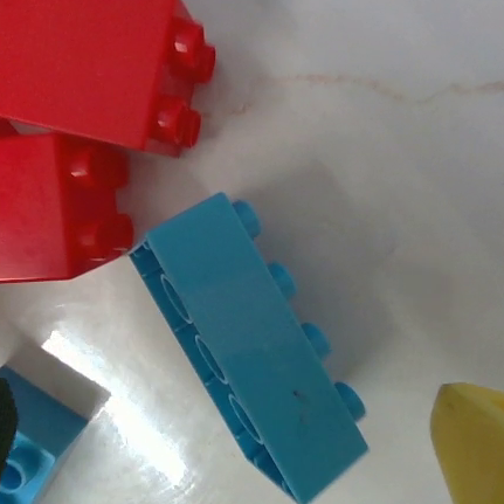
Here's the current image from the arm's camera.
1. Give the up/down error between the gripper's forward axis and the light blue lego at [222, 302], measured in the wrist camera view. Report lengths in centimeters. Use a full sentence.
In the wrist view, the vertical jog that puts the tool tip in line with the light blue lego at [222, 302] is 2.0 centimetres up.
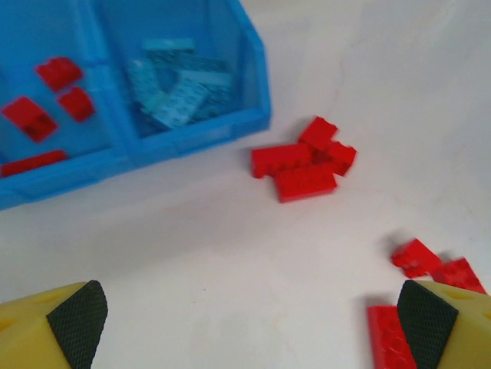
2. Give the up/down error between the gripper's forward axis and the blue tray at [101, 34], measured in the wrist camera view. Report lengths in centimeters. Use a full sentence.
In the wrist view, the vertical jog that puts the tool tip in line with the blue tray is 7.7 centimetres up.
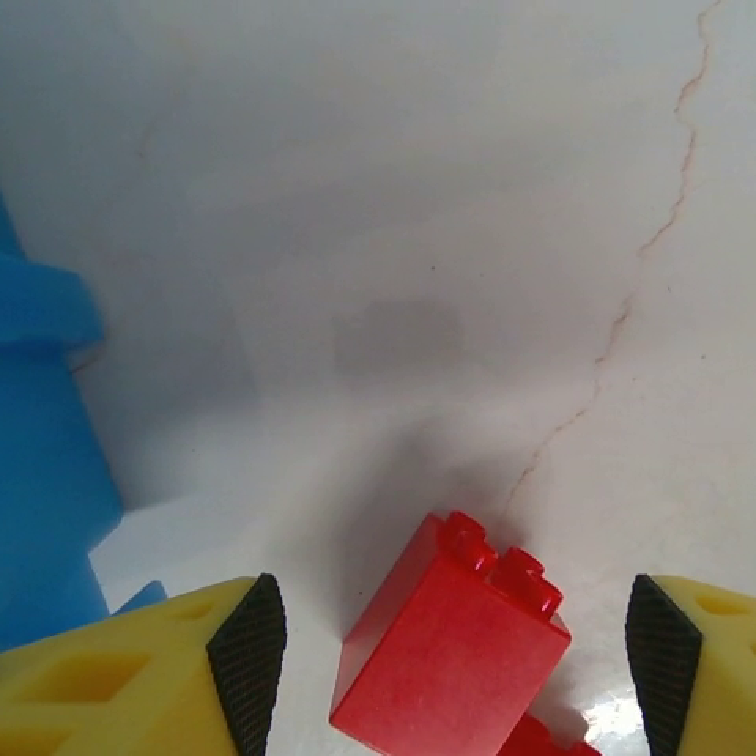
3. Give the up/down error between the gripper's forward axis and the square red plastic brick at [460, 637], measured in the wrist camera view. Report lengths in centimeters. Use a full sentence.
In the wrist view, the vertical jog that puts the tool tip in line with the square red plastic brick at [460, 637] is 2.3 centimetres down.
